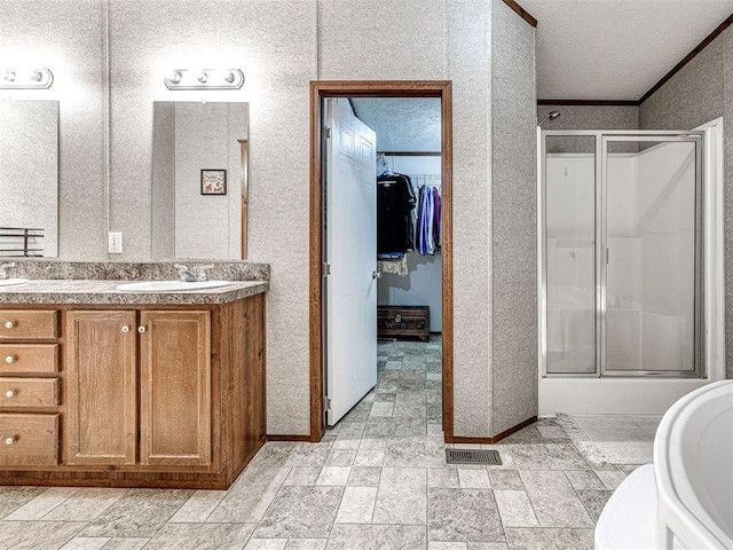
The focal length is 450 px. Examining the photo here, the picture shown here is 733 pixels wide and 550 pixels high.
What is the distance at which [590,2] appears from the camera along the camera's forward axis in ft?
8.81

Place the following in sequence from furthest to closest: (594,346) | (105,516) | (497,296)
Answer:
(594,346), (497,296), (105,516)

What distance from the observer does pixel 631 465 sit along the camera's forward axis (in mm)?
2305

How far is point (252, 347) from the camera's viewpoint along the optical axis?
8.15 feet

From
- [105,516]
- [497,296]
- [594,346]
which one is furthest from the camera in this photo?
[594,346]

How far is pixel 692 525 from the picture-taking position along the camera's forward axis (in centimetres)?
64

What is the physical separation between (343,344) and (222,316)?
1.15m

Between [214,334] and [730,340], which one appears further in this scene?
[730,340]

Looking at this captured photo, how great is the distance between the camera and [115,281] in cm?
266

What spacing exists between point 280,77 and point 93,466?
226cm

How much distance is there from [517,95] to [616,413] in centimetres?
222

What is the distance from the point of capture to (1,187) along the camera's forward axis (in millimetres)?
2645

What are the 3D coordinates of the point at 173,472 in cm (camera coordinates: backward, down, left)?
(-210, 93, 90)

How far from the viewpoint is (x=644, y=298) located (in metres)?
3.14

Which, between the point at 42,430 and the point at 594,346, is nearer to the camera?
the point at 42,430

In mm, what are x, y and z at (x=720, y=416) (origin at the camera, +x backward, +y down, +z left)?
(-1004, 317, -793)

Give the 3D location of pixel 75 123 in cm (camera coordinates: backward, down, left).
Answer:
(-267, -90, 174)

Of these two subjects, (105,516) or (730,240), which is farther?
(730,240)

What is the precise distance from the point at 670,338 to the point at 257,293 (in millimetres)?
2855

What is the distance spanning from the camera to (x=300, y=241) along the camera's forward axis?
2664 millimetres

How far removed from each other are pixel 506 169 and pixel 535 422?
5.40 feet

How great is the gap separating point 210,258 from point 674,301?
10.3 feet

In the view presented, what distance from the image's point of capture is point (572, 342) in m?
3.12
